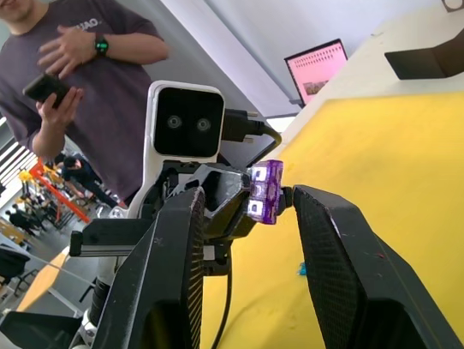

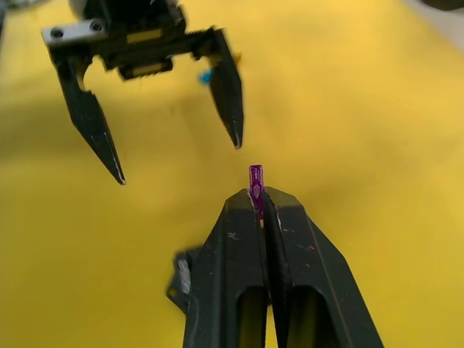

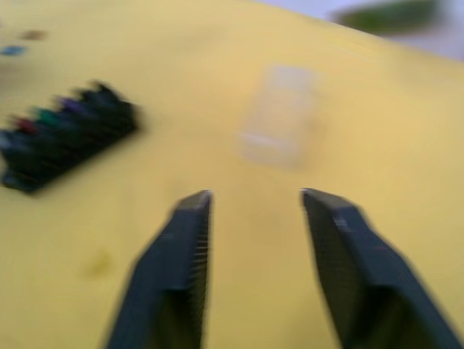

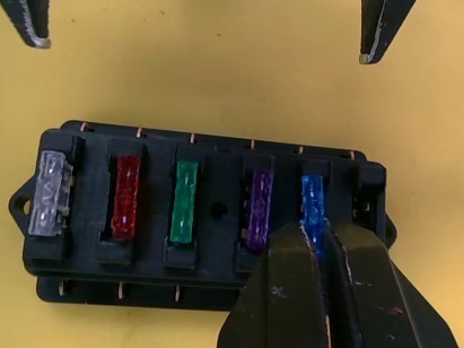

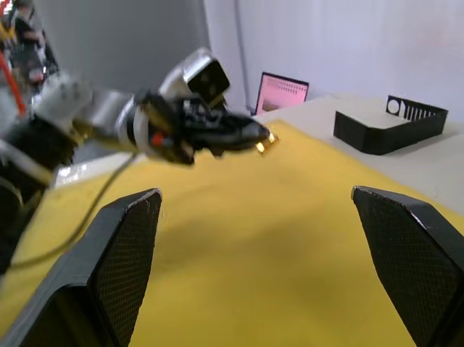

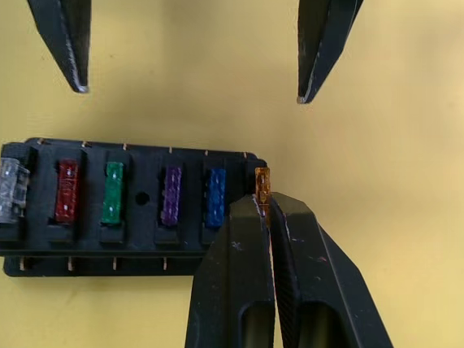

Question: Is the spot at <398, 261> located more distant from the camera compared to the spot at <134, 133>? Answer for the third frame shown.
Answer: no

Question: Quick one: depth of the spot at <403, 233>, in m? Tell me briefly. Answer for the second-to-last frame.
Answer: About 0.074 meters.

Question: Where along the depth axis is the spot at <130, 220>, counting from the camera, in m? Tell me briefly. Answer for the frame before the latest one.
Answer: Roughly 0.073 meters.

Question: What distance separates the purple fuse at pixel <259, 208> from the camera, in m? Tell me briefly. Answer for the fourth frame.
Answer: Around 0.116 meters.

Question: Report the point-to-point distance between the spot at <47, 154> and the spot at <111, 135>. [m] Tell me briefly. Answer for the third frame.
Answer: About 0.045 meters apart.

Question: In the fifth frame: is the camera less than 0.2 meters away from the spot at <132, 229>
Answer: yes

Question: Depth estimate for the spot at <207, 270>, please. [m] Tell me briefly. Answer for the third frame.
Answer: 0.076 meters or so.

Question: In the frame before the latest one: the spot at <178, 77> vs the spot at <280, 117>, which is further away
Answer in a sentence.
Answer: The spot at <280, 117> is deeper.

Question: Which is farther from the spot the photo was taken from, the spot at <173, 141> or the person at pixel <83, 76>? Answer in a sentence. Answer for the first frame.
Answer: The person at pixel <83, 76> sits farther back.

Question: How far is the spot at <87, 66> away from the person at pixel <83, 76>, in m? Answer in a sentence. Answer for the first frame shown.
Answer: They're about 0.030 meters apart.

